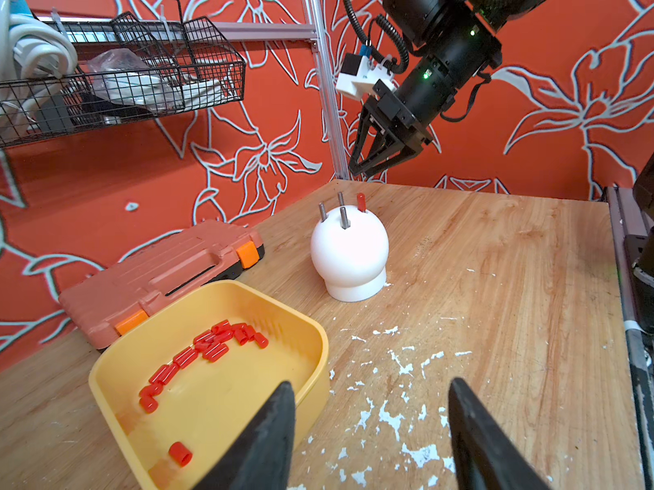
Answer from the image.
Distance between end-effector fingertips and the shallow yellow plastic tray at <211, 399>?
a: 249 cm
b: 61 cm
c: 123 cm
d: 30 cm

d

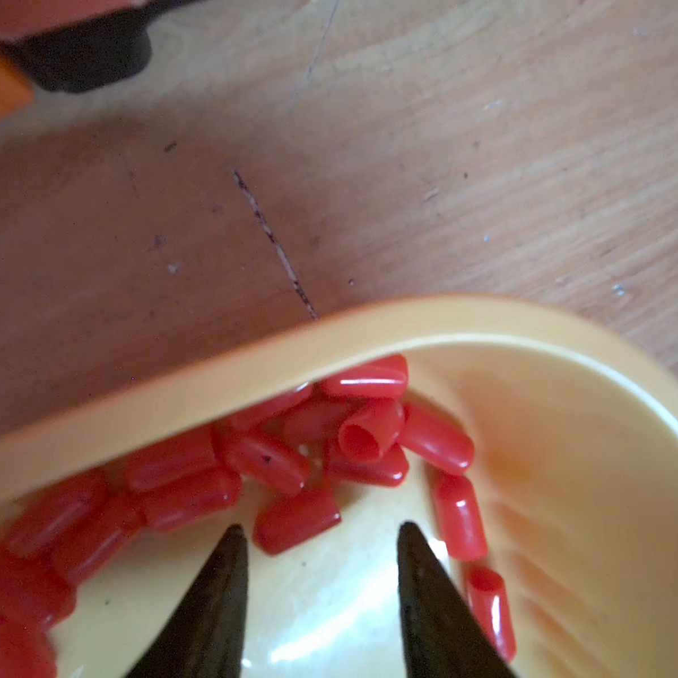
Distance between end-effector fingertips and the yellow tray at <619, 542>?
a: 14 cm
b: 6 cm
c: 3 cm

b

